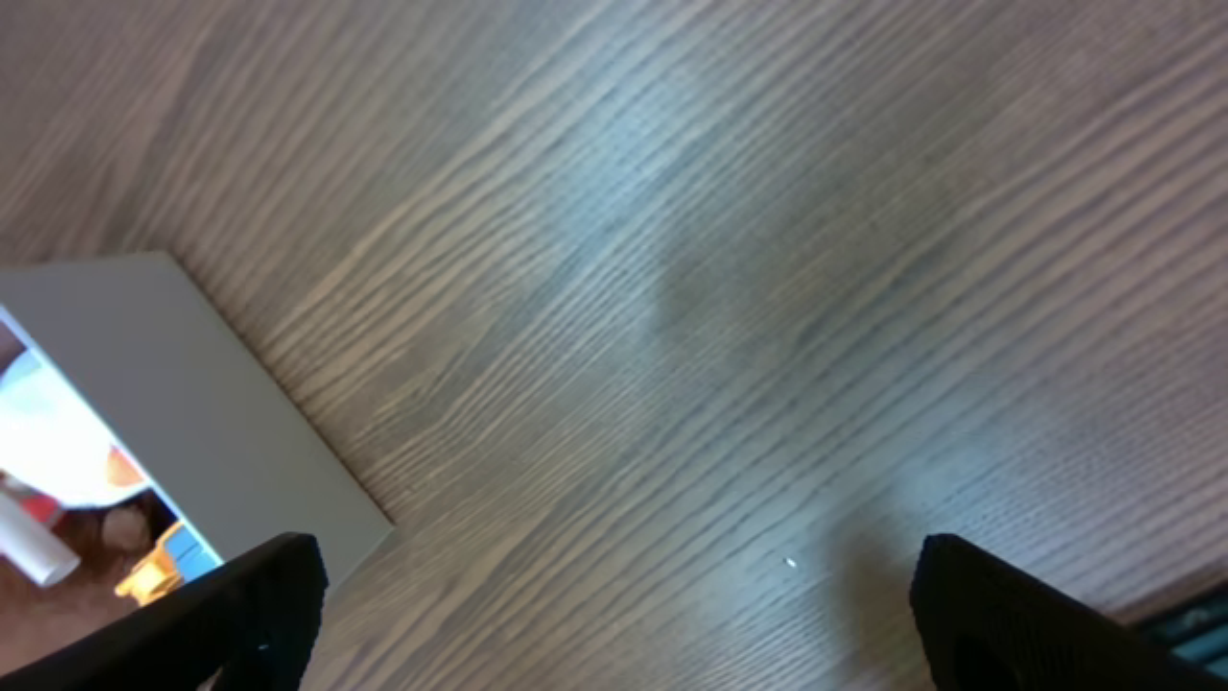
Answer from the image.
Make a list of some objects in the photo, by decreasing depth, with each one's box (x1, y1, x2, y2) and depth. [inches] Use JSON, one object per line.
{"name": "brown round object", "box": [102, 507, 152, 553], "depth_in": 13.0}
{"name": "gray box", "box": [0, 253, 391, 585], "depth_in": 11.1}

